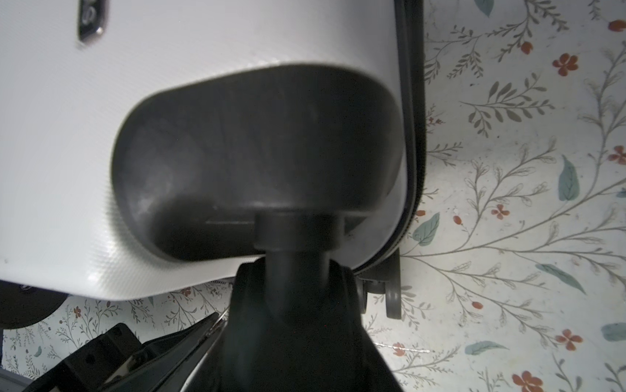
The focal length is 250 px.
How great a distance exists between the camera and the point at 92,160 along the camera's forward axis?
67 mm

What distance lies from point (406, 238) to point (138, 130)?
9.45 inches

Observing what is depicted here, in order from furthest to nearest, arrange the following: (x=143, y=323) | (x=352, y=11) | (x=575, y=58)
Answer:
(x=143, y=323), (x=575, y=58), (x=352, y=11)

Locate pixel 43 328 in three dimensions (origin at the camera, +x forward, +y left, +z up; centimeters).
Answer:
(41.6, 49.8, -22.9)

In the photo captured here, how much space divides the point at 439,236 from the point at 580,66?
169 millimetres

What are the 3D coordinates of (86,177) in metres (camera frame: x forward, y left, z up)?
(0.068, 0.067, 0.005)

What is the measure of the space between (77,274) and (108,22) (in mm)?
70

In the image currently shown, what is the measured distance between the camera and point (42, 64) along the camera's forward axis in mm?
78

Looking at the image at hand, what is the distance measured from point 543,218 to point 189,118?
277 millimetres

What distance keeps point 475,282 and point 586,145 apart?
0.438 feet

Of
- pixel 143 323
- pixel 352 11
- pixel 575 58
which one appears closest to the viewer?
pixel 352 11

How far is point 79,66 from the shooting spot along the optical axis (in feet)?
0.23

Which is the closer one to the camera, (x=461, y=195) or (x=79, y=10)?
(x=79, y=10)

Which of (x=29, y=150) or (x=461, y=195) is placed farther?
(x=461, y=195)

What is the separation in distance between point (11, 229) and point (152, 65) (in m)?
0.08

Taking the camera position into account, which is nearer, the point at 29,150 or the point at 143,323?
the point at 29,150

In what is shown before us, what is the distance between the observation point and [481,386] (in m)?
0.23

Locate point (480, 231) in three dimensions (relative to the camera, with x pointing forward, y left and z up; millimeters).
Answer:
(233, -149, -30)

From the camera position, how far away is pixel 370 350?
0.08 meters

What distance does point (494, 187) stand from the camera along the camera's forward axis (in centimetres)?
23.2

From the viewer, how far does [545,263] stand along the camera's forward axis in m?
0.22

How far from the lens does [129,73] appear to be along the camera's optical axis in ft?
0.21

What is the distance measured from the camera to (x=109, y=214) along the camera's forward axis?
6.5cm
